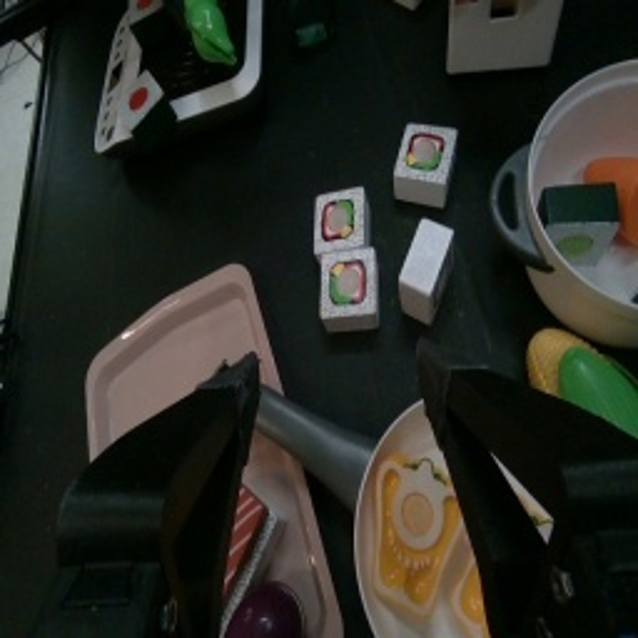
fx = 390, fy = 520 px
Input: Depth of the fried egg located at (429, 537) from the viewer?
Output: approximately 195 millimeters
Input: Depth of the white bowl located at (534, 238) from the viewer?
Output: approximately 213 millimeters
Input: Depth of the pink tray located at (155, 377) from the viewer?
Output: approximately 293 millimeters
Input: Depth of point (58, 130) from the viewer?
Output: approximately 435 millimeters
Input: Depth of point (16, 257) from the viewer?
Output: approximately 378 millimeters
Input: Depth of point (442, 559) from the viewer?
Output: approximately 193 millimeters
